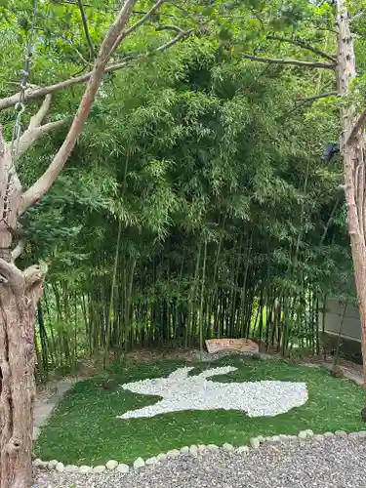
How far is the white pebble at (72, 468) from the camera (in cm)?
251.1
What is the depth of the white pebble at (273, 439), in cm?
283.4
